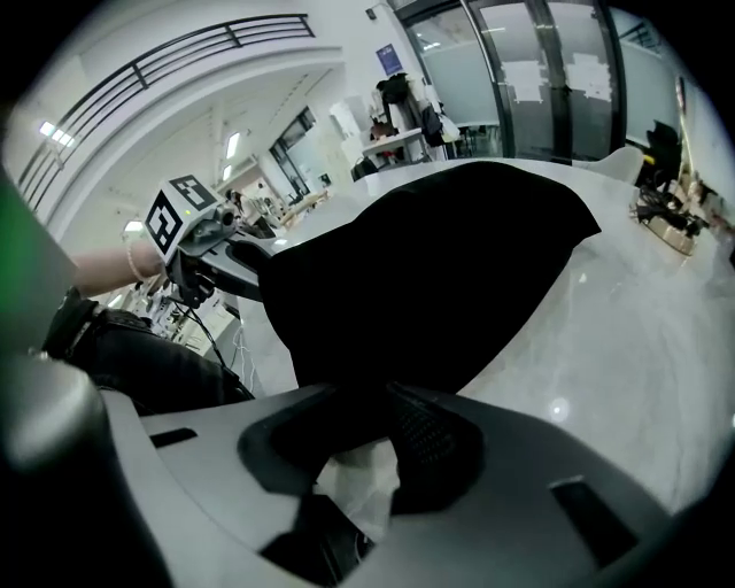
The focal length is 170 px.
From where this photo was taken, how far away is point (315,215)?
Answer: Roughly 19.6in.
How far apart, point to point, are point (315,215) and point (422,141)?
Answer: Close to 80.3in.
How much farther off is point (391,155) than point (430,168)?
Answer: 66.0in, approximately.
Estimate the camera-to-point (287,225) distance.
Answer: Depth: 39.4in.
